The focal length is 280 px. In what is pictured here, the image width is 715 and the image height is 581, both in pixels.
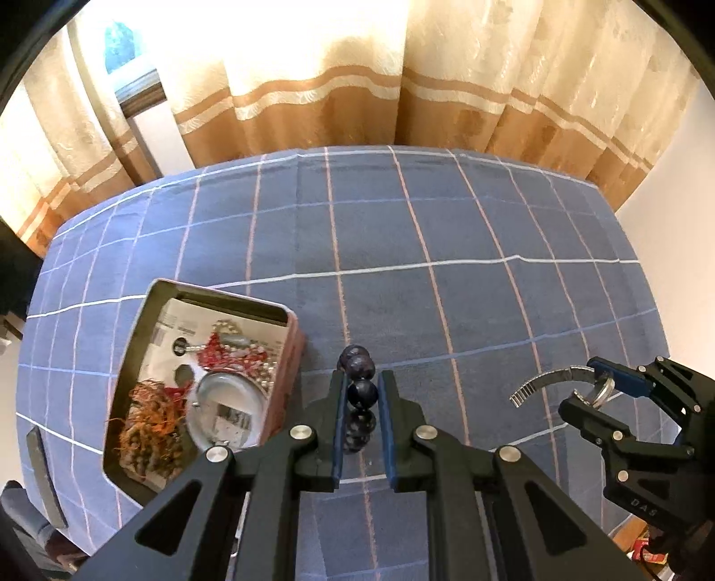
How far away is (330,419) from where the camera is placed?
0.287 feet

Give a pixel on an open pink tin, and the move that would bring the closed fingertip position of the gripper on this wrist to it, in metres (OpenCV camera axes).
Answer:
(290, 352), offset (-0.049, -0.003, 0.060)

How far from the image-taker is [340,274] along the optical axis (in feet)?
0.84

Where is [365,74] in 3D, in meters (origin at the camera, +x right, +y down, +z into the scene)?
(0.012, -0.563, 0.486)

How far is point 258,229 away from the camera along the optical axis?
0.903 ft

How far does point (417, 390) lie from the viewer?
21.6 cm

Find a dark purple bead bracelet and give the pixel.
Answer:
(358,393)

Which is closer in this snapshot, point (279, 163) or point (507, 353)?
point (507, 353)

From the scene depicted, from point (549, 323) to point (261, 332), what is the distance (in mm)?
287

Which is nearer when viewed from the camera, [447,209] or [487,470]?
[487,470]

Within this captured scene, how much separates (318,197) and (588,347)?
1.180ft

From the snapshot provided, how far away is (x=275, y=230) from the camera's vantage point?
276mm

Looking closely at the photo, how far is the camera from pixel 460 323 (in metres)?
0.24

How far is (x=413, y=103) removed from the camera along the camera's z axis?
21.10 inches

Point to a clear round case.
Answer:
(226, 410)

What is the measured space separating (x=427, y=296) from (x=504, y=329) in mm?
83

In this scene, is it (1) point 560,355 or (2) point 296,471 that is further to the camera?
(1) point 560,355

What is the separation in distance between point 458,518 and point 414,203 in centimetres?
30.5

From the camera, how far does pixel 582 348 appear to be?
0.762 ft

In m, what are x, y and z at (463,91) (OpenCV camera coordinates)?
(0.255, -0.534, 0.488)
